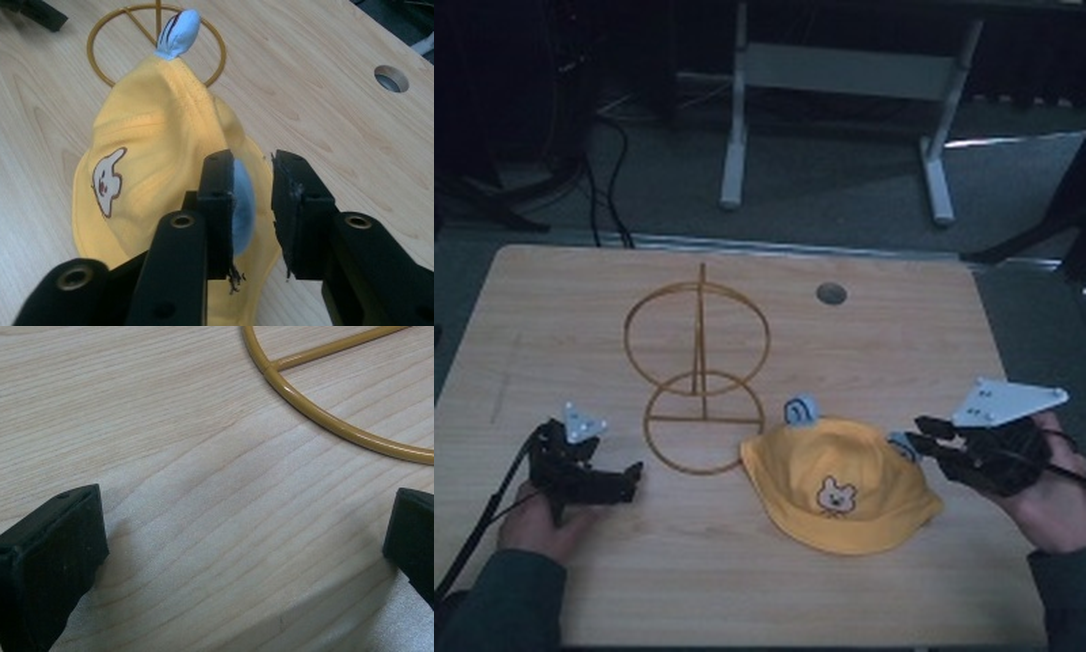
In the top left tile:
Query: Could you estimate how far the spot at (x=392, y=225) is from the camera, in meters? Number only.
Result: 0.287
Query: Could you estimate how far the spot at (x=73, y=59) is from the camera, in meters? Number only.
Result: 0.329
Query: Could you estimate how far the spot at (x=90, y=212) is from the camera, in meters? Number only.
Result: 0.241
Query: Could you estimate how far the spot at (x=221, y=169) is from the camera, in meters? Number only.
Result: 0.093
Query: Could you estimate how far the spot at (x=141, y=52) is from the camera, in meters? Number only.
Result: 0.349
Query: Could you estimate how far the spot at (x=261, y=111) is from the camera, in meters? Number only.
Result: 0.330
